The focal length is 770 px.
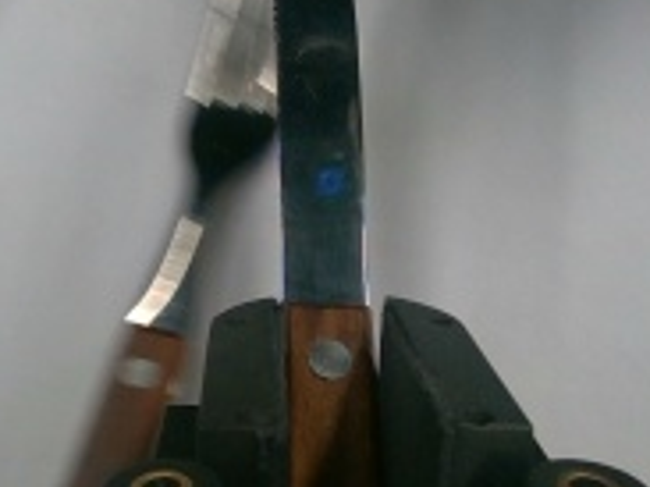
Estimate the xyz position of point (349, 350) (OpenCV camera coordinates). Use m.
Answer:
(0.003, 0.013, 0.094)

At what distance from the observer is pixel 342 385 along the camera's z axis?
3.63 inches

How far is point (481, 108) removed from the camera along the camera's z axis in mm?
197

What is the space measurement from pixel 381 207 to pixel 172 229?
47 millimetres

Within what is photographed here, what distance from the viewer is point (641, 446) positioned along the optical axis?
0.492ft

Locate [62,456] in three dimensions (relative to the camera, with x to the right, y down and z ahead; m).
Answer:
(-0.050, 0.040, 0.139)

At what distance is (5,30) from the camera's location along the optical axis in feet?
0.664

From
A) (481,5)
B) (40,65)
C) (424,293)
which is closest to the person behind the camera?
(424,293)

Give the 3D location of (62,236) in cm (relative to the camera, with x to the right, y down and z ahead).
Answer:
(-5.8, -0.2, 16.7)

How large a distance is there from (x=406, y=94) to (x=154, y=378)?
3.89 inches

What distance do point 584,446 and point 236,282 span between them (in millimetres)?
76

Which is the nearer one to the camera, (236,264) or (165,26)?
(236,264)

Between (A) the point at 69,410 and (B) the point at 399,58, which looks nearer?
(A) the point at 69,410

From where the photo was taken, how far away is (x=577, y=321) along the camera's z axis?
16.4 centimetres

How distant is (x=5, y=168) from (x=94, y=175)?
0.070 feet

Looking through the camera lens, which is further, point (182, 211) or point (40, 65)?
point (40, 65)

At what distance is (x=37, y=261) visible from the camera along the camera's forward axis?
16.3 cm

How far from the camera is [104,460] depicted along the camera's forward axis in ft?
0.412

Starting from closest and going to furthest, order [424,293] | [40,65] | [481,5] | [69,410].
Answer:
1. [69,410]
2. [424,293]
3. [40,65]
4. [481,5]

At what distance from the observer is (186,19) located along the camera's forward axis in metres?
0.208

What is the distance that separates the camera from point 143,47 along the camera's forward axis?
202 millimetres

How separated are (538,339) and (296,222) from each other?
0.081 m

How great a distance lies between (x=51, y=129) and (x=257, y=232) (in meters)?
0.058
